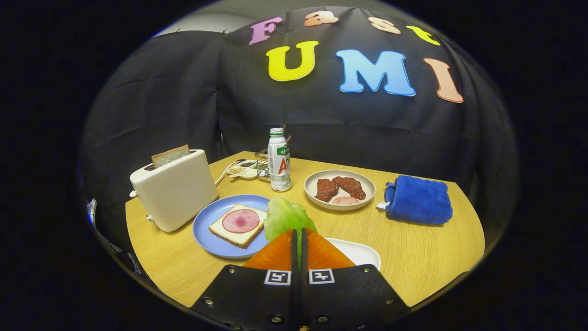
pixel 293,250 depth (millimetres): 97
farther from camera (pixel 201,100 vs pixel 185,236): pixel 201,100
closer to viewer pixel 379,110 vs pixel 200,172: pixel 200,172
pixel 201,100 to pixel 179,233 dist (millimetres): 1010
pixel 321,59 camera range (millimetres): 537
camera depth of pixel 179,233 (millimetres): 243
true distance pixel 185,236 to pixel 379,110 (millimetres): 835
